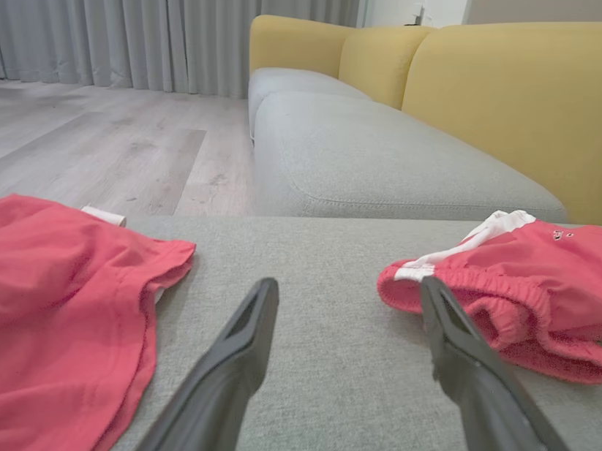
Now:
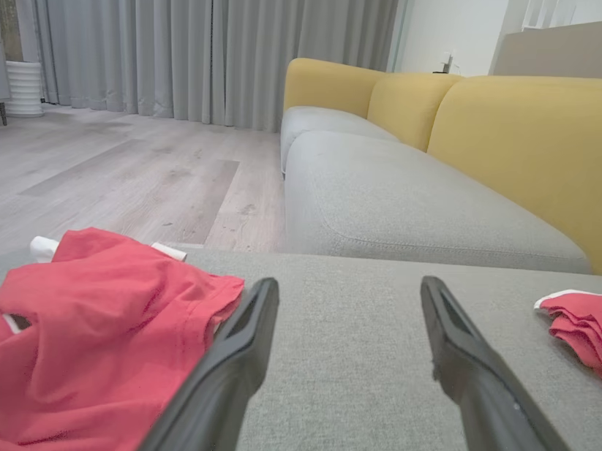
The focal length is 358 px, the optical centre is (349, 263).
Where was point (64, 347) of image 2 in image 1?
out of view
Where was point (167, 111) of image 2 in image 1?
[125, 80]
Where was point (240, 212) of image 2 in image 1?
[209, 183]
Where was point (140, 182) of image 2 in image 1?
[99, 157]
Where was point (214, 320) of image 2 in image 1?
[152, 287]
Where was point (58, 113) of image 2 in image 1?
[6, 89]
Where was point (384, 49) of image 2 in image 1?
[353, 4]
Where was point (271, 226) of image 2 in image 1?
[242, 195]
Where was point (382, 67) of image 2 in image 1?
[352, 23]
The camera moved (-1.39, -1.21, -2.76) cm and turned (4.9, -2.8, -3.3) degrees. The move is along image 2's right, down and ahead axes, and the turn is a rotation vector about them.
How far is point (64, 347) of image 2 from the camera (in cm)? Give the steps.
Same point in image 1: out of view, so can't triangulate
Estimated depth ≈ 17.3 cm
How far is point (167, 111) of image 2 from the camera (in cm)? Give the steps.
Same point in image 1: (125, 80)
Lens distortion: small
With the camera's turn undone = (125, 80) rotated by (-4.9, 2.8, 3.3) degrees = (166, 110)
Disparity in x = 166 - 167 = -1 px, too small to triangulate
Estimated depth ≈ 320.8 cm
